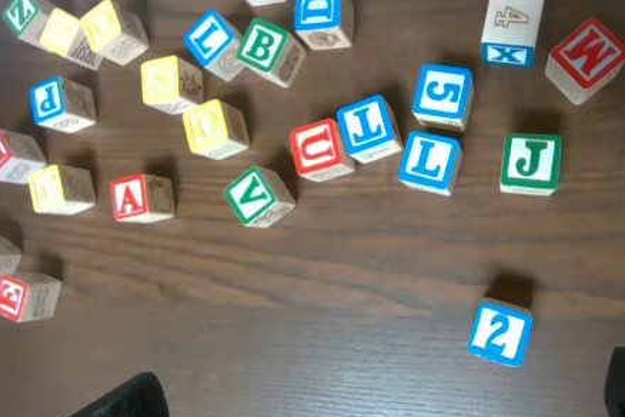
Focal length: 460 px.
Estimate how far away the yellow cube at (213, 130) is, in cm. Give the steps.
Actual span ≈ 4.0 cm
Opposite edges: (188, 139), (244, 120)
Span in the image = sqrt((244 - 188)^2 + (139 - 120)^2) = 59 px
Depth = focal length * actual span / span in the image = 460 * 4.0 / 59 = 31.2 cm
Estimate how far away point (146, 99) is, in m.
0.325
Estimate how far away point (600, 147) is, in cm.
27.2
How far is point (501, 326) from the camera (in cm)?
25.5
